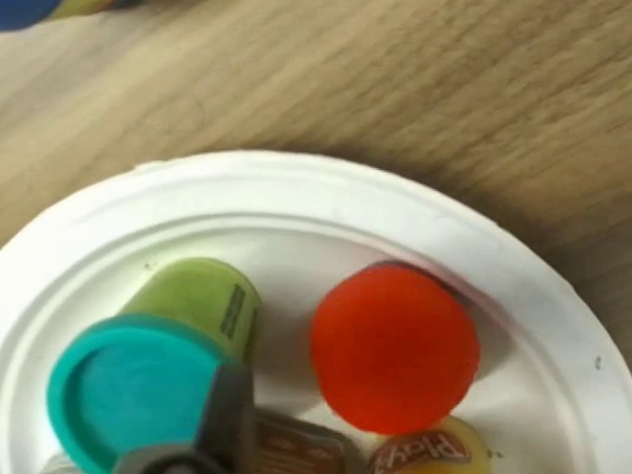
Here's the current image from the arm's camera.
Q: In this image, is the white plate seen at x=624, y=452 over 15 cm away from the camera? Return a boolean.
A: True
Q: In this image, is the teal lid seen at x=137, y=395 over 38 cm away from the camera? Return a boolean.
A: False
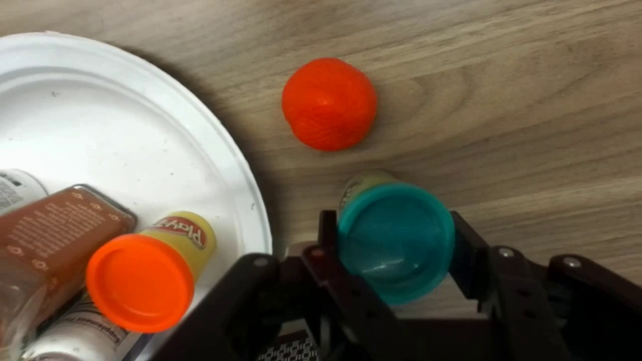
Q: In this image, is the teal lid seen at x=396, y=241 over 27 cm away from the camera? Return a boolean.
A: False
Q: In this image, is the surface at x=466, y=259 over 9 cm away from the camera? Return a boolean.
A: True
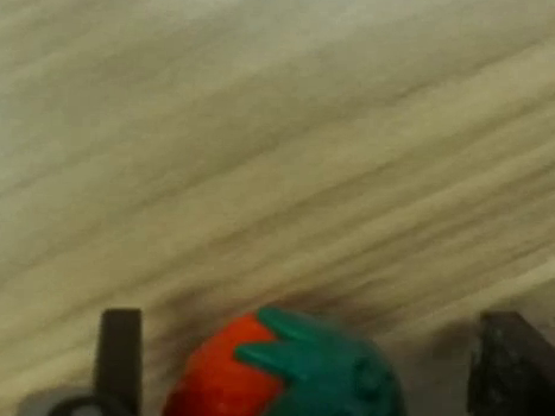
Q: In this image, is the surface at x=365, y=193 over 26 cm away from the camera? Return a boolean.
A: False
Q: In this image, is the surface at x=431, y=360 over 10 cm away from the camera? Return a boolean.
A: True
